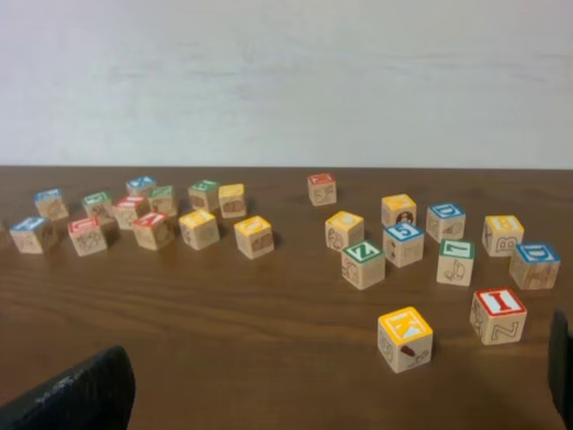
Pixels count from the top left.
- the yellow cube at (405,337) distance from viewpoint: 290 millimetres
- gripper lateral delta to the yellow cube at (405,337): right: 50 millimetres
